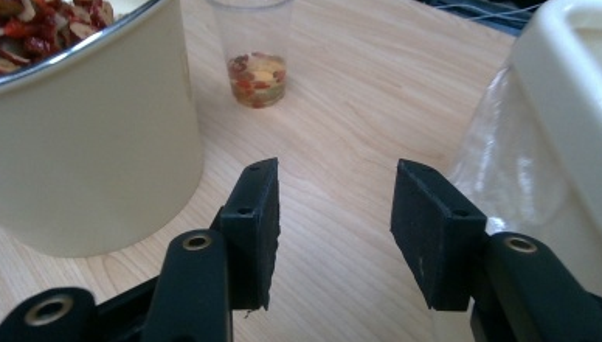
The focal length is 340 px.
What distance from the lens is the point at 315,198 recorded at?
0.242m

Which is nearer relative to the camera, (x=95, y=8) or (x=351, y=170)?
(x=95, y=8)

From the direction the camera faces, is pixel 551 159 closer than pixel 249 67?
Yes

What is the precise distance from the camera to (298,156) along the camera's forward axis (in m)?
0.268

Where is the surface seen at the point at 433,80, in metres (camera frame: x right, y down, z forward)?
(0.135, -0.092, 0.341)

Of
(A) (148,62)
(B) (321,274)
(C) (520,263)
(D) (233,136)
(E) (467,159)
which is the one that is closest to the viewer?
(C) (520,263)

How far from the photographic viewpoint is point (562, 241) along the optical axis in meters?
0.087

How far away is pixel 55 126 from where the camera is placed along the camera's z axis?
0.443 ft

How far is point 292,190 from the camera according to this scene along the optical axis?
24.6 cm

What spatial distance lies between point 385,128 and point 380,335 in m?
0.170

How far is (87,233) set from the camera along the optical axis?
19.0cm

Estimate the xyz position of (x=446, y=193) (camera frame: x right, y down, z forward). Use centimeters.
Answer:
(3.6, 0.6, 8.3)

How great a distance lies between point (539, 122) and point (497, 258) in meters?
0.055

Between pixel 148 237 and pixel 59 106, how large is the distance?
11.1 centimetres

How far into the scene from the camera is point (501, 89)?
11.8cm

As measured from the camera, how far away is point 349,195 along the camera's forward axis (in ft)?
0.801

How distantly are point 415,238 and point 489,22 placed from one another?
203.9 centimetres
